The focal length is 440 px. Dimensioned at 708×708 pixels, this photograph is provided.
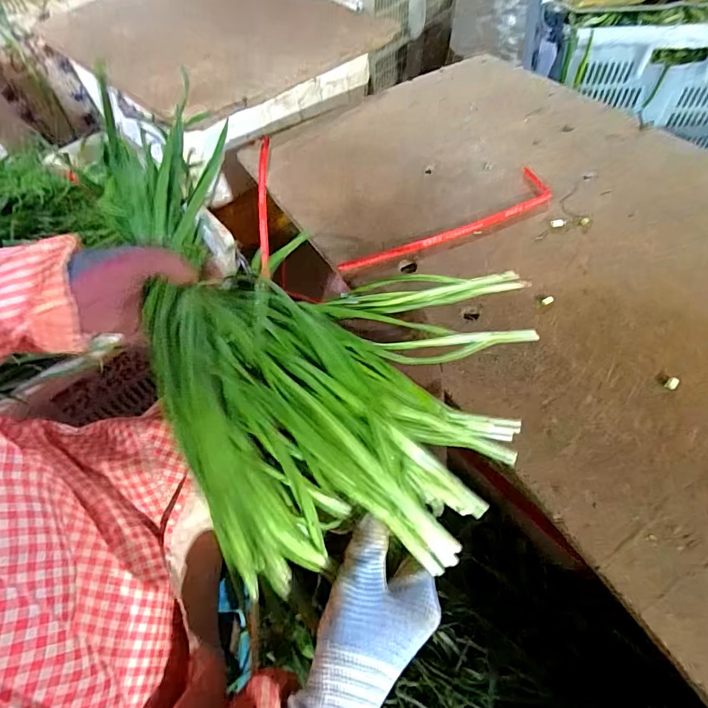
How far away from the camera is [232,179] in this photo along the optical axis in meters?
0.918

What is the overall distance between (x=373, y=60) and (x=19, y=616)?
139.0cm

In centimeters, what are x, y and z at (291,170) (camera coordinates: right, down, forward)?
(-9.3, -27.3, 64.9)

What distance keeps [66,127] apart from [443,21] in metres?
1.232

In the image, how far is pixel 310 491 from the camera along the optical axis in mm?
302

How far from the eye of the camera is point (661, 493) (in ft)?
1.188

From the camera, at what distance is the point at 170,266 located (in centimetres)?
35.6

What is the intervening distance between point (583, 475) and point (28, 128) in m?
1.497

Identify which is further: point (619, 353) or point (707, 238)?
point (707, 238)

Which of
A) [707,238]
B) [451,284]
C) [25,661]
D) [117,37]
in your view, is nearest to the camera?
[25,661]

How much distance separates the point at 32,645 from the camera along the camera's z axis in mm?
190

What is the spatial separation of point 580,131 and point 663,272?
0.289 metres

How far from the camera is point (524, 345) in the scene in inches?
17.31

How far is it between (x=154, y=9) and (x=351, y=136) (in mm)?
614

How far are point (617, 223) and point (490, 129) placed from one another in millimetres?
258

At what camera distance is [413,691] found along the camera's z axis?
0.511m

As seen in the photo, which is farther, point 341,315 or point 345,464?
point 341,315

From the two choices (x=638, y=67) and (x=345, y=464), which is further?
(x=638, y=67)

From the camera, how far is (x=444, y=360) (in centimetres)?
34.1

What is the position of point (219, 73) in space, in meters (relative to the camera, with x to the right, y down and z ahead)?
(-0.211, -0.440, 0.684)

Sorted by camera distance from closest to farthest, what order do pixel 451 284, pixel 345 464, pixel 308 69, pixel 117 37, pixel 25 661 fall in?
pixel 25 661
pixel 345 464
pixel 451 284
pixel 308 69
pixel 117 37

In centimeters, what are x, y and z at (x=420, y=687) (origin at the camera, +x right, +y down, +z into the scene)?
(7.9, 39.4, 51.3)

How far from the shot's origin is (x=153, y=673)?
0.285 m
